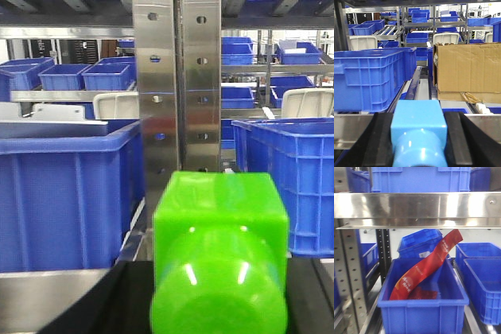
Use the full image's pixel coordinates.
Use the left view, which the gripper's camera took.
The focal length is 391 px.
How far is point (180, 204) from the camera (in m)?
0.092
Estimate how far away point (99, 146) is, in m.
0.426
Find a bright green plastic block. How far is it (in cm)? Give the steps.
Location: (219, 230)
Endpoints: (155, 276), (286, 277)
Span in the image = sqrt((286 - 155)^2 + (277 - 276)^2) = 131 px
Physical span ≈ 2.9 cm
Depth = focal length * physical span / span in the image = 391 * 2.9 / 131 = 8.7 cm
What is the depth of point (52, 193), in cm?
44.3
